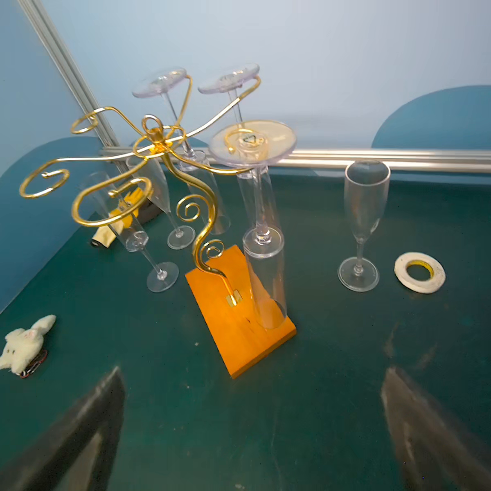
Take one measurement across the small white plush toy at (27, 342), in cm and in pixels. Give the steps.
True size ~ 6.9 cm
Opposite edges: (8, 333), (40, 349)
Apparent size = sqrt((40 - 8)**2 + (349 - 333)**2) = 36 px
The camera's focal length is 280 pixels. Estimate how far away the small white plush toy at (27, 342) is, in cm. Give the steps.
Distance = focal length * true size / apparent size = 280 * 6.9 / 36 = 53.7 cm
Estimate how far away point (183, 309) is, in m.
0.53
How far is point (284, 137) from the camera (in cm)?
22.0
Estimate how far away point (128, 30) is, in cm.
63.9
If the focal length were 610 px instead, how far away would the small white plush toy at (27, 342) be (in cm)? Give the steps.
Distance = focal length * true size / apparent size = 610 * 6.9 / 36 = 116.9 cm
